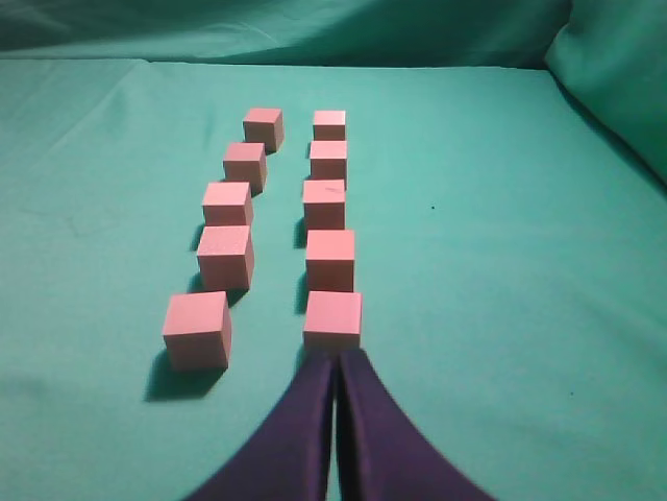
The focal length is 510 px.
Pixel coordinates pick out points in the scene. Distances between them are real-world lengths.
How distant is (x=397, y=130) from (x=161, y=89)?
0.963ft

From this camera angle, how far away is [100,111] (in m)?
0.559

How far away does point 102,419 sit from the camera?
253 millimetres

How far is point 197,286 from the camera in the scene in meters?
0.332

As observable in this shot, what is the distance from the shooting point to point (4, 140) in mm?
506

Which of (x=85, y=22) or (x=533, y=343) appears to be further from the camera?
(x=85, y=22)

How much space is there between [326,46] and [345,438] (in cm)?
65.5

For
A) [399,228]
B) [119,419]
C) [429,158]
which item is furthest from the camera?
[429,158]

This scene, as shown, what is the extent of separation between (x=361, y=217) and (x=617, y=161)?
0.246m

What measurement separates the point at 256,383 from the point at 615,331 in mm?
206

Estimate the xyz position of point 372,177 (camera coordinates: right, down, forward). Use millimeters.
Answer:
(32, -46, 442)

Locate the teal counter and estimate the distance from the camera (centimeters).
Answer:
(500, 262), 34.9 centimeters

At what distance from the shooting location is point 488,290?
32.6 centimetres

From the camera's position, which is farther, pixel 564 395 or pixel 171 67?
pixel 171 67

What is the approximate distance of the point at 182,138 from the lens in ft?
1.651

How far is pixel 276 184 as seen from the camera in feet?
1.422

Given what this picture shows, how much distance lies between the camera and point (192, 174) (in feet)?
1.461

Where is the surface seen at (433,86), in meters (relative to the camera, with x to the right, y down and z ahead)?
(0.115, -0.173, 0.610)
